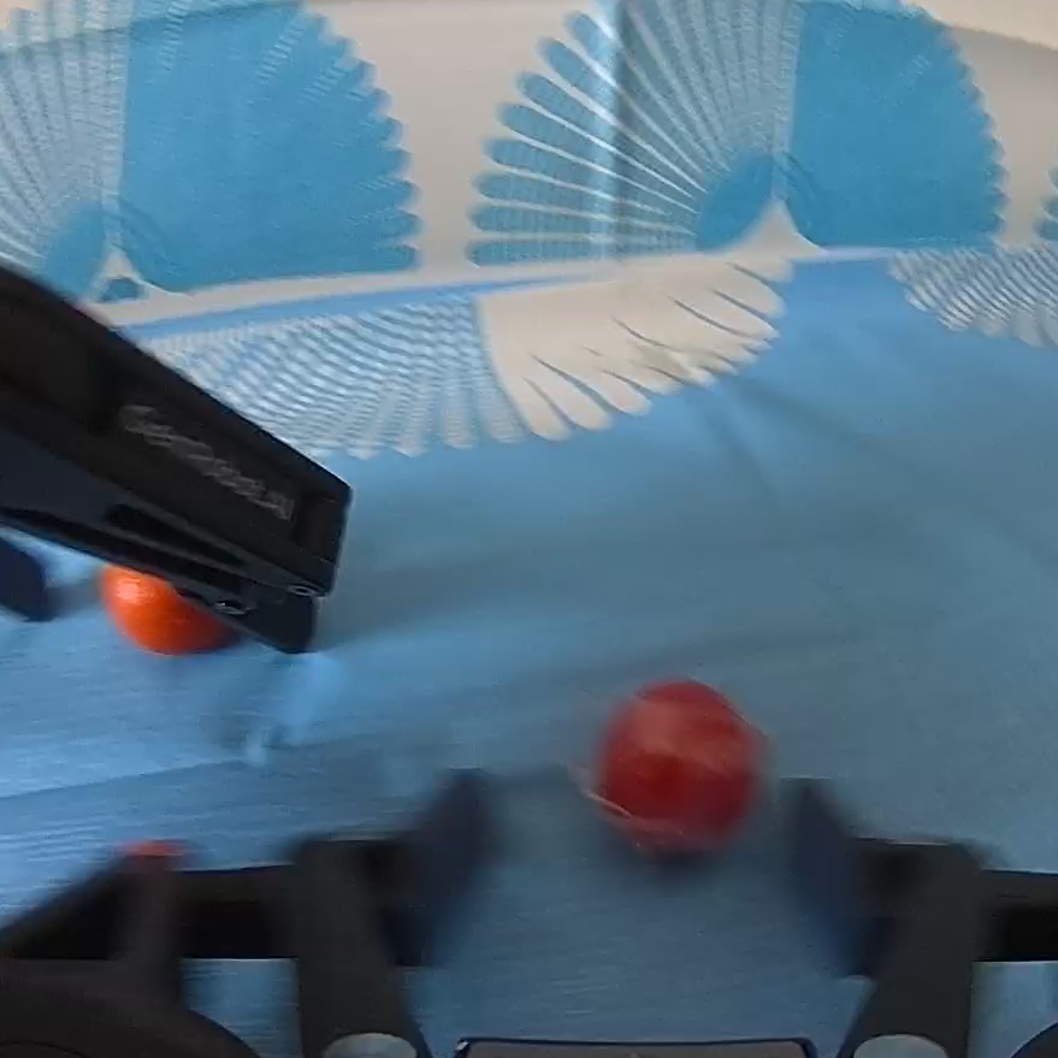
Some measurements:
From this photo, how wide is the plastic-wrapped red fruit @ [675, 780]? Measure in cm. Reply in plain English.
Something like 2.6 cm.
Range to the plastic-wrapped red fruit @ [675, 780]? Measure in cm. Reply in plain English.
About 13.8 cm from the camera.
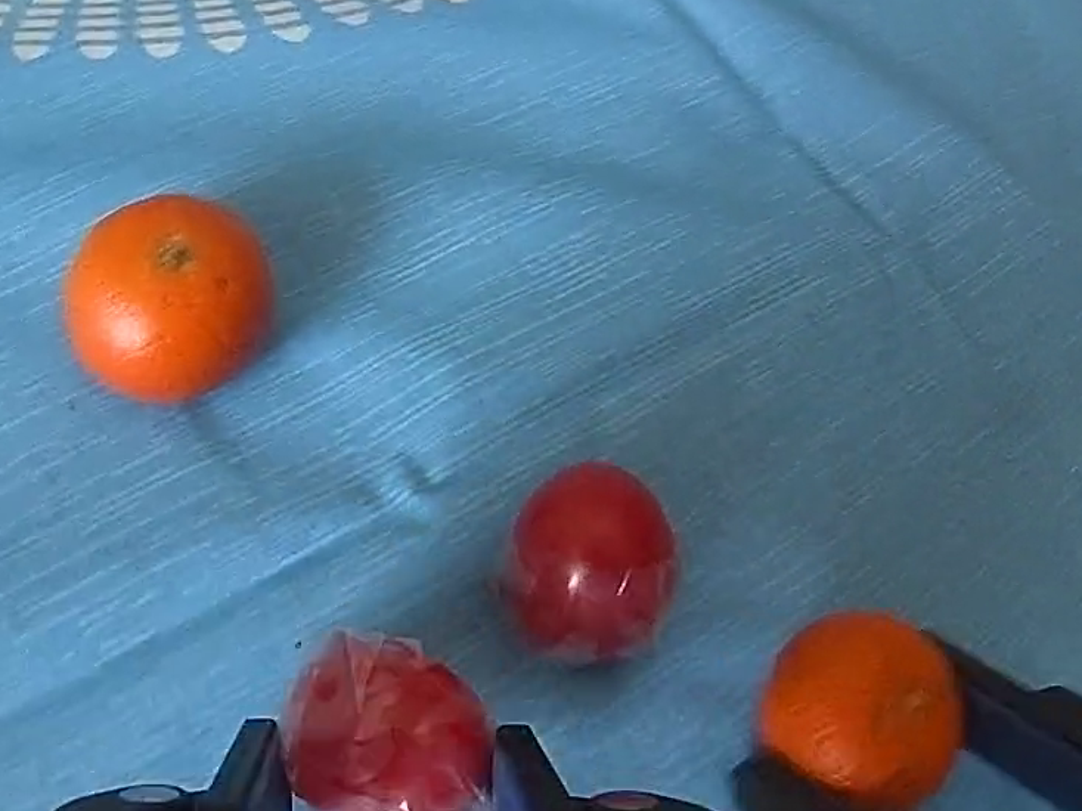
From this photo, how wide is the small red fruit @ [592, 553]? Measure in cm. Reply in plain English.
Something like 2.8 cm.
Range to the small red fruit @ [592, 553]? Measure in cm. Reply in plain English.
About 17.0 cm from the camera.
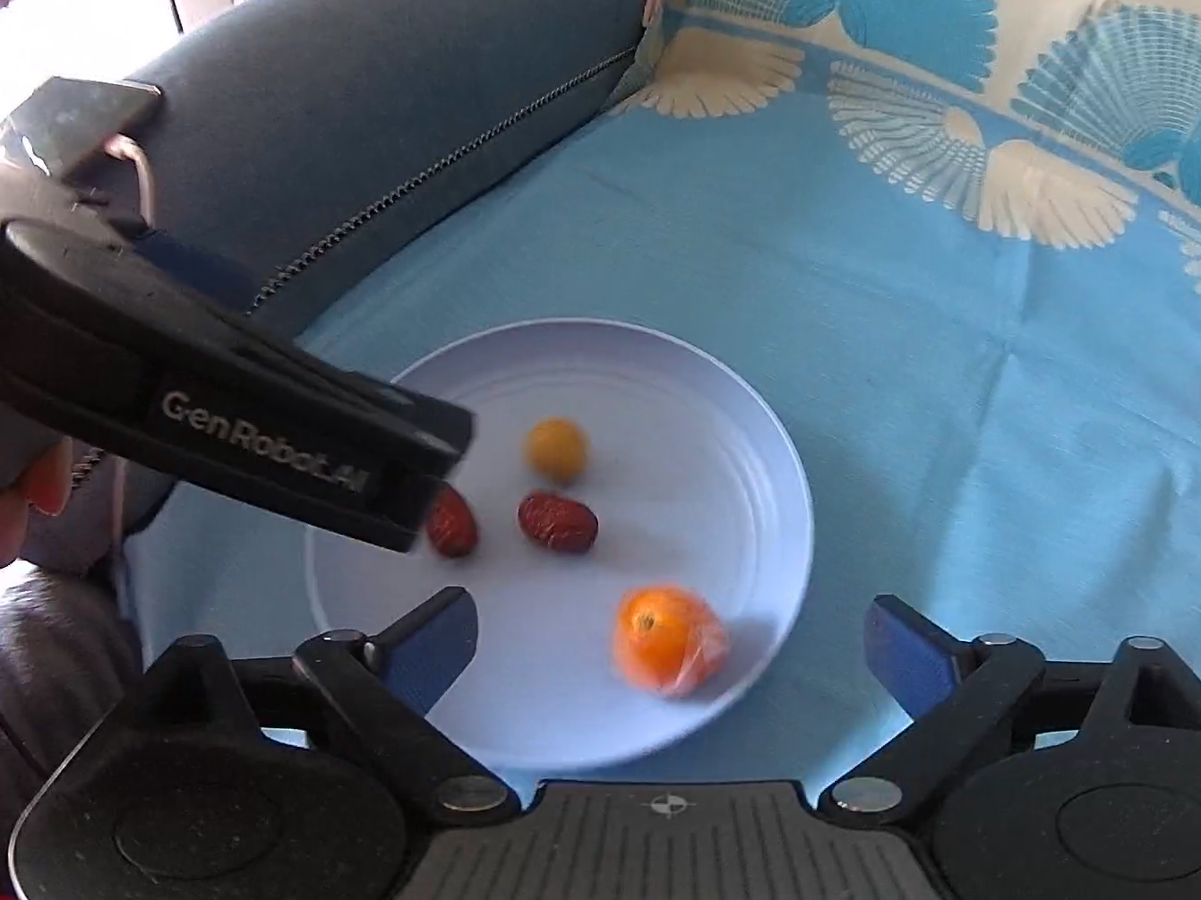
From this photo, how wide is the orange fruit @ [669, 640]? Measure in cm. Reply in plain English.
Something like 3.8 cm.
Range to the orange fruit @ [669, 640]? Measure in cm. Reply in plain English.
About 20.9 cm from the camera.
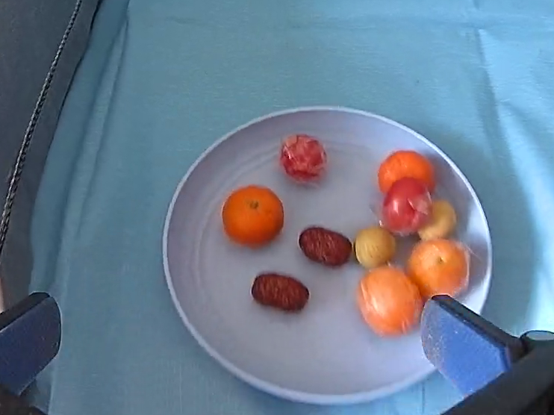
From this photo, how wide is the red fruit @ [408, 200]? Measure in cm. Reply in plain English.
Something like 2.9 cm.
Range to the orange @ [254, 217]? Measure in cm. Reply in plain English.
About 32.9 cm from the camera.
